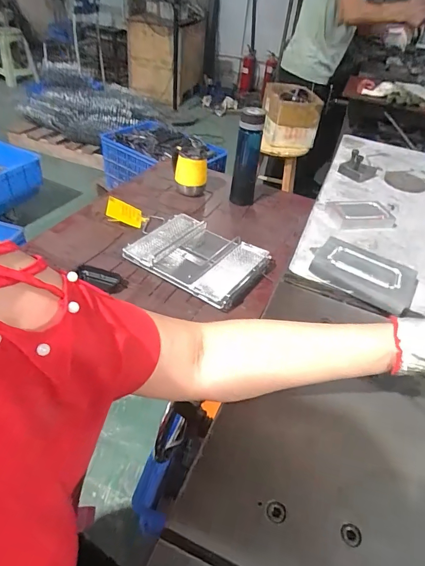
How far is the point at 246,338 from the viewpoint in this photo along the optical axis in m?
0.395

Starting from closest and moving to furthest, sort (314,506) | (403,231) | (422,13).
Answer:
(314,506), (403,231), (422,13)

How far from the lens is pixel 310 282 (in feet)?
1.858

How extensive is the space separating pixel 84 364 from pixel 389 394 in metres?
0.334

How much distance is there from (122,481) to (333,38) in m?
2.006

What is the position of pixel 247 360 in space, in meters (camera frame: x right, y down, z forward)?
(0.037, 0.082, 0.388)

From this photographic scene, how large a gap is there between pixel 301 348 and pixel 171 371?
0.133 meters

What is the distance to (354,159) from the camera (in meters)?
0.855

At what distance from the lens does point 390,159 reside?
96.8 cm

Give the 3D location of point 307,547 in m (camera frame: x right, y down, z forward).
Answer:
(0.078, 0.218, 0.301)

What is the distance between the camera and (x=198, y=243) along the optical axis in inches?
40.34

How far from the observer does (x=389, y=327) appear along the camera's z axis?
0.350m

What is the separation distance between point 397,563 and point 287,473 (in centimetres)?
10.6

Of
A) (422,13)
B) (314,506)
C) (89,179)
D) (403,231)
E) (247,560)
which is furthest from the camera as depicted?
(89,179)

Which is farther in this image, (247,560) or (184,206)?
(184,206)

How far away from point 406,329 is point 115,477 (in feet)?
3.429

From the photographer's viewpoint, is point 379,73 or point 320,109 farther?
point 379,73

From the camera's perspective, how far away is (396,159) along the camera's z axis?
974mm

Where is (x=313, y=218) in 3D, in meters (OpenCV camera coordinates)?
(0.193, -0.122, 0.711)

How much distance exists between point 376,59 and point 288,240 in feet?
5.839

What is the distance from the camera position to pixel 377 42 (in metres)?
2.075

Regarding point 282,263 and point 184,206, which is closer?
point 282,263

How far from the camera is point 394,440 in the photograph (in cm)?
37.6
